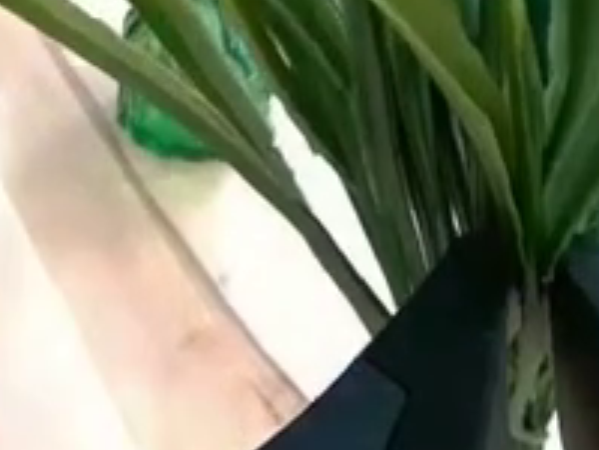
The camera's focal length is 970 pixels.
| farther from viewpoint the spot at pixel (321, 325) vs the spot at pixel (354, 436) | The spot at pixel (321, 325) |
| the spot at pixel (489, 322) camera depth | 8.1 centimetres |
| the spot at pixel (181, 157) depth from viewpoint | 42.3 centimetres |
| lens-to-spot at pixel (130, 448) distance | 32.4 centimetres |
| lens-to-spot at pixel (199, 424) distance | 33.4 centimetres |
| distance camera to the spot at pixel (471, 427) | 6.5 centimetres |
